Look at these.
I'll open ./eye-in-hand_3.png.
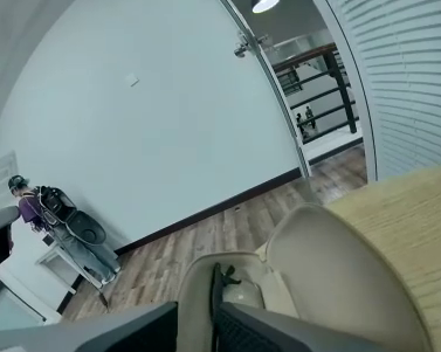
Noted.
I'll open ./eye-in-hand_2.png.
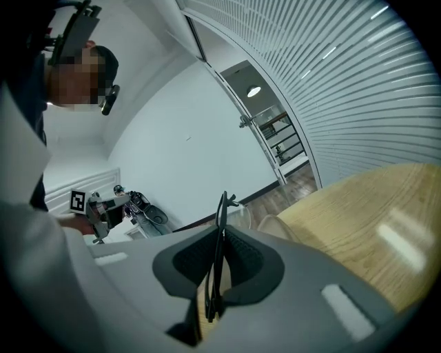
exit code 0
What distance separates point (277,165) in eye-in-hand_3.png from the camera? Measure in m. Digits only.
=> 1.55
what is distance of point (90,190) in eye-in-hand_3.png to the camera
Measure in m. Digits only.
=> 1.62
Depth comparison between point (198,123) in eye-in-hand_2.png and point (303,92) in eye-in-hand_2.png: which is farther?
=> point (198,123) in eye-in-hand_2.png
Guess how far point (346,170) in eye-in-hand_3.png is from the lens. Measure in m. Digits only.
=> 1.34
